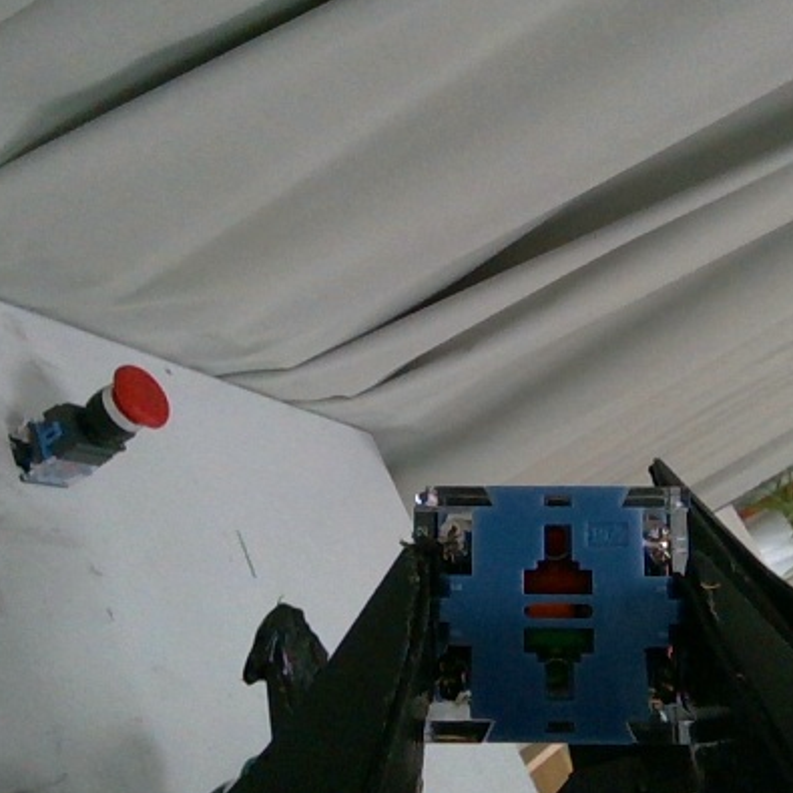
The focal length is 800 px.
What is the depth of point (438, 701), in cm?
9.1
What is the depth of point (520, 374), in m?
0.91
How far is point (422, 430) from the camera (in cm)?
96.7
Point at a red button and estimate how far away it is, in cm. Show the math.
Pixel: (91, 424)
Edges: (21, 472), (160, 383)
Apparent size = sqrt((160 - 21)^2 + (472 - 383)^2) = 165 px
Actual size ≈ 8.4 cm
Depth = focal length * actual size / apparent size = 800 * 8.4 / 165 = 40.7 cm
